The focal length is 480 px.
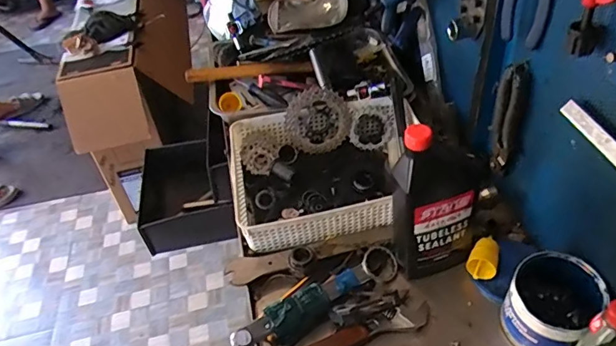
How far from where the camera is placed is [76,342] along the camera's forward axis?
1.63 meters

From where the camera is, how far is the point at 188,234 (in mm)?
1255

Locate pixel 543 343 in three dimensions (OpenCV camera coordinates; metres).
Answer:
(0.285, 0.206, 0.574)

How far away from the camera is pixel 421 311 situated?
0.65 meters

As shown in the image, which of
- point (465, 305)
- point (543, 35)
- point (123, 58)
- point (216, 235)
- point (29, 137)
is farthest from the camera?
point (29, 137)

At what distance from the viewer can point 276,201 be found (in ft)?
2.66

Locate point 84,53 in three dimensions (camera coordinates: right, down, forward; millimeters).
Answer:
(-765, -409, 1642)

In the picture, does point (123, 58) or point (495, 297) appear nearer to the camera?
point (495, 297)

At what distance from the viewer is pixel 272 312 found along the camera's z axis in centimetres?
61.8

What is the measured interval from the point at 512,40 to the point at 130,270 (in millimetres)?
1621

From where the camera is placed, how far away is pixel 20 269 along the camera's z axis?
1902mm

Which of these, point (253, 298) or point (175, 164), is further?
point (175, 164)

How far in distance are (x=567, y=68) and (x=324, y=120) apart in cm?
42.7

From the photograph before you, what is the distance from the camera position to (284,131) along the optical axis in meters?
0.88

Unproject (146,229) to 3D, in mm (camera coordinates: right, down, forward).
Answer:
(-416, 146, 1237)

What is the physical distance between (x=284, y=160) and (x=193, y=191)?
0.57 metres

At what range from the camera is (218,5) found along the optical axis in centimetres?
127.2

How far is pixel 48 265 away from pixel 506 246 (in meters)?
1.82

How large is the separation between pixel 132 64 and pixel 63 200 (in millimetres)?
884

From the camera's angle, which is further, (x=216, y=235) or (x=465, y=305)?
(x=216, y=235)

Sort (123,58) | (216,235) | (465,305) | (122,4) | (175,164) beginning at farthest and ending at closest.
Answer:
1. (122,4)
2. (123,58)
3. (175,164)
4. (216,235)
5. (465,305)

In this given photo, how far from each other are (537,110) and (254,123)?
46.4cm

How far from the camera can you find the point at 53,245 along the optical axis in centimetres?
195.7
